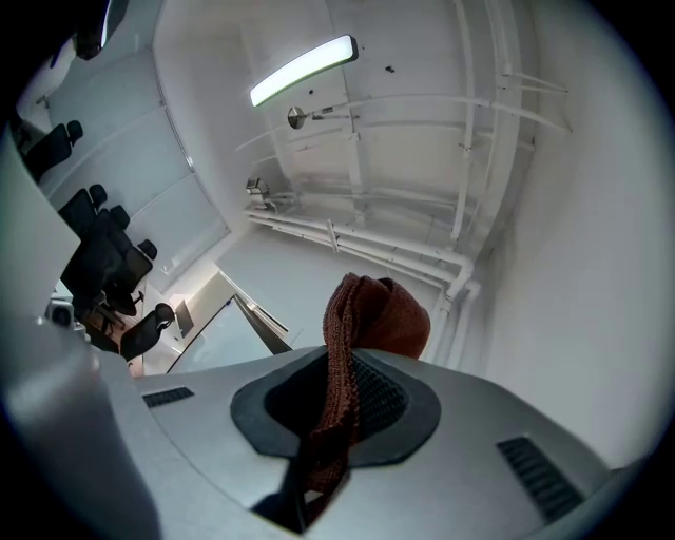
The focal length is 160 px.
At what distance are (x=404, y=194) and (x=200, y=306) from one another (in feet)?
11.40

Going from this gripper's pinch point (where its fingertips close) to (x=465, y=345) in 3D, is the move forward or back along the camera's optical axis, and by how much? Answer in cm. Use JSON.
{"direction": "forward", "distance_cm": 93.8}

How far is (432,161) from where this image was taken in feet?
4.44

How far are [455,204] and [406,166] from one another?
694mm

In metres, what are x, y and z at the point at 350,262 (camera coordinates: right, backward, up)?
(0.141, -1.884, 0.087)

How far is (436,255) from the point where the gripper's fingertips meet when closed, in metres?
1.34

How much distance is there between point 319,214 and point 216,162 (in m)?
2.01

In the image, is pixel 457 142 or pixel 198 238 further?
pixel 198 238

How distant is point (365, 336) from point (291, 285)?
1.83m

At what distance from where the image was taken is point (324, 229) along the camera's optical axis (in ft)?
5.85

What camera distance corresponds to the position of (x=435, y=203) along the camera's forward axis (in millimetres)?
1638

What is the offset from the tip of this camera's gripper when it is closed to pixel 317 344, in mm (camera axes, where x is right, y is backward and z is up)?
(-179, -1237, -619)

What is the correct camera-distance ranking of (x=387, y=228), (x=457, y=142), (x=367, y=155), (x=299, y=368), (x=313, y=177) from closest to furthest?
(x=299, y=368), (x=457, y=142), (x=367, y=155), (x=387, y=228), (x=313, y=177)

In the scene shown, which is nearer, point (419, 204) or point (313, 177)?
point (419, 204)

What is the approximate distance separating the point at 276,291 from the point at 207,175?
2.31m

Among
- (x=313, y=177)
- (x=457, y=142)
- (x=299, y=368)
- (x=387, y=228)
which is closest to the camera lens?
(x=299, y=368)

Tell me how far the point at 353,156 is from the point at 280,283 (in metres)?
1.78

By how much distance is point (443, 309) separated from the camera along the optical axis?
47.95 inches

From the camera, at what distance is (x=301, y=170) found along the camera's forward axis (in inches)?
97.61

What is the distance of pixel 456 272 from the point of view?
1.19 metres

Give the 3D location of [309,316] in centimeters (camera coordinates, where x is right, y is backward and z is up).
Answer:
(-29.2, -153.9, -47.5)

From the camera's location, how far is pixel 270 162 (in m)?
2.58

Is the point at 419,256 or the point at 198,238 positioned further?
the point at 198,238

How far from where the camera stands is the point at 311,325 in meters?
1.48

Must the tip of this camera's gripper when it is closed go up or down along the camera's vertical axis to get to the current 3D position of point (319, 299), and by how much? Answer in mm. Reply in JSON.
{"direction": "down", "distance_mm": 259}

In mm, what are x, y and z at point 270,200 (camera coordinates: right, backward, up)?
(-1161, -2469, 1166)

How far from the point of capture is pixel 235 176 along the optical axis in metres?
2.34
